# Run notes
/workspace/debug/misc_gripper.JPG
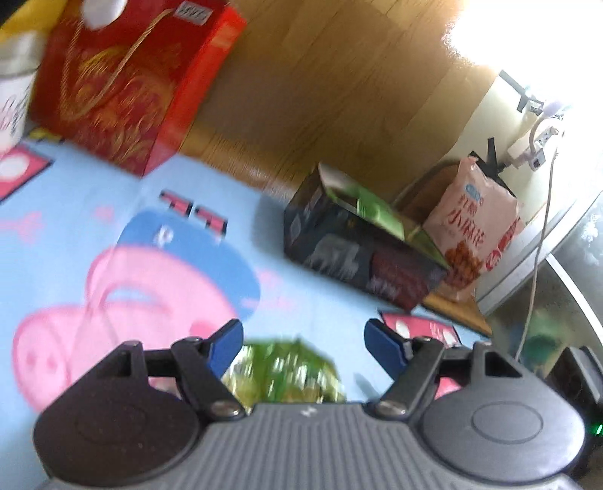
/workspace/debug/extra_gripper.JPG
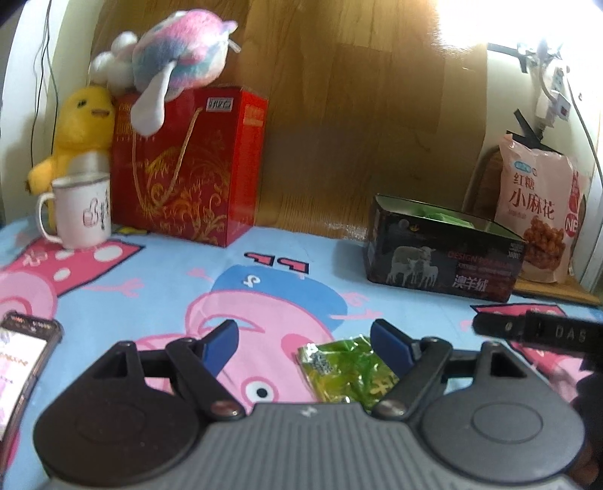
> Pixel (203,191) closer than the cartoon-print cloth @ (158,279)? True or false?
false
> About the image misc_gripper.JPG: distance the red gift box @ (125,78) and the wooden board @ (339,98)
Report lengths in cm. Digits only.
26.9
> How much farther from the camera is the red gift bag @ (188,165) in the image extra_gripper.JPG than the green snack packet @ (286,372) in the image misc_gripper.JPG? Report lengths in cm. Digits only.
12.8
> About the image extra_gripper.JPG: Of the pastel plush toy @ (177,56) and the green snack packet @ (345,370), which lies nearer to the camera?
green snack packet
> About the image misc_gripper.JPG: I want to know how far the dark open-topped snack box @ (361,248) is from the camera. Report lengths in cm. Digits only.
29.4
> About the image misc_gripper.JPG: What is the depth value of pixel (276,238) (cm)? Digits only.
31.3
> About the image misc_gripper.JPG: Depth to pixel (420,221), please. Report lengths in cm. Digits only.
47.4
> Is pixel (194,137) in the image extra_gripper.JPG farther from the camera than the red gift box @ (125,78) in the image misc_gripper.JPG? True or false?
true
